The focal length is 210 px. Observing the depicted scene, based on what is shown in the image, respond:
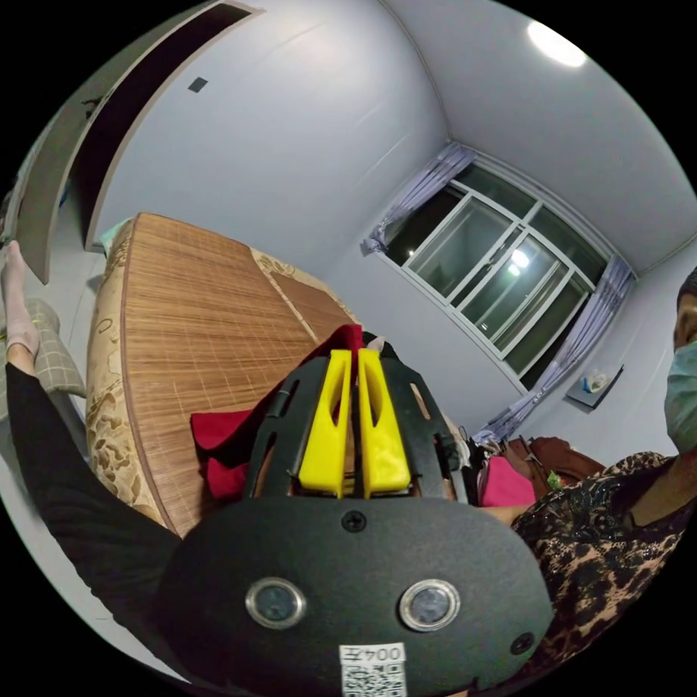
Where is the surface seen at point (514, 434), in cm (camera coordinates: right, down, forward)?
(179.8, 92.4, 177.3)

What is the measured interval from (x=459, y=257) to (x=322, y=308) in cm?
200.2

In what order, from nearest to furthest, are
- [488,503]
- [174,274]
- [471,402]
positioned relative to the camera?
[488,503] < [174,274] < [471,402]

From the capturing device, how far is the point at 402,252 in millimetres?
2718

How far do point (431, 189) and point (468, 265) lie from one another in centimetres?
121.3

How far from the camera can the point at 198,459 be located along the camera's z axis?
32.4 cm

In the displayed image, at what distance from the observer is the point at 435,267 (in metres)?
2.51

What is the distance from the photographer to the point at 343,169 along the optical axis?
189.2cm

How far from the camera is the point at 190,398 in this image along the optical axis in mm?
408

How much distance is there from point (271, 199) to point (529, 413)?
3.47 meters

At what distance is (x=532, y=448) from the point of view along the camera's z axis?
121.7 centimetres

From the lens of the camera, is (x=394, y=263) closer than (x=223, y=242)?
No

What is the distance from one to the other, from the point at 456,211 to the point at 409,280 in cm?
124.9

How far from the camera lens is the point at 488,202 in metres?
2.10

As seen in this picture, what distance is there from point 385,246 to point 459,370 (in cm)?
192.6

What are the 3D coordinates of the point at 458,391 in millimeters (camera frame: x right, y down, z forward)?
(1246, 484, 2203)

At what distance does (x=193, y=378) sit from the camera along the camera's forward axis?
44.7cm

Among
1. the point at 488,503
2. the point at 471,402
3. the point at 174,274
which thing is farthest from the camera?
the point at 471,402

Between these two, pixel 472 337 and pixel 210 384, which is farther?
pixel 472 337

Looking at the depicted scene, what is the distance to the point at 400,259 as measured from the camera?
2716mm

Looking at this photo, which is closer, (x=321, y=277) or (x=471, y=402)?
(x=471, y=402)

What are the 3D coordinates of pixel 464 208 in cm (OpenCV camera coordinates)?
(157.4, -193.6, 230.9)

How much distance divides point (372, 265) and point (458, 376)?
1817mm
